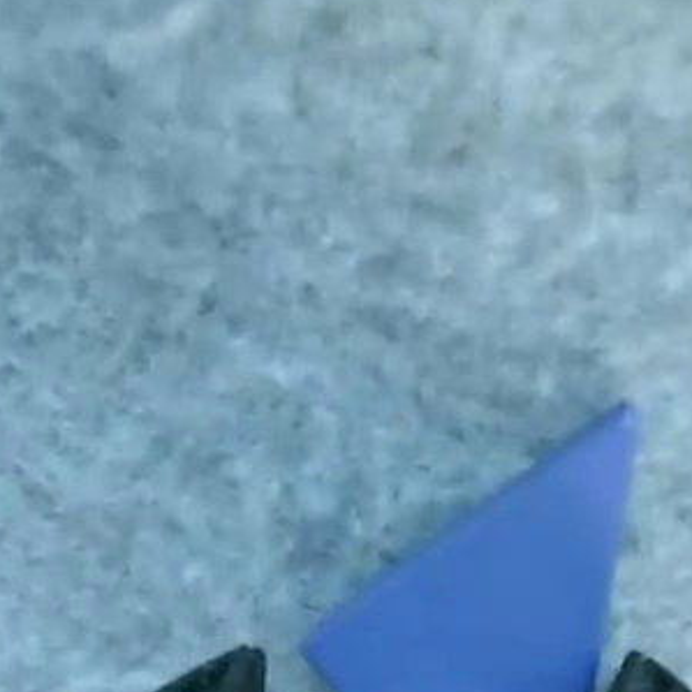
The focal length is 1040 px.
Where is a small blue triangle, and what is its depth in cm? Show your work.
Position in the image: (464, 658)
Edges: (319, 626), (594, 677)
Apparent size = √((594 − 319)² + (677 − 626)²) = 280 px
Physical size ≈ 3.1 cm
Depth = focal length × physical size / apparent size = 1040 × 3.1 / 280 = 11.5 cm
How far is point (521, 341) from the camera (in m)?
0.121
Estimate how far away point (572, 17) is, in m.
0.115
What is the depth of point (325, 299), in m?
0.124
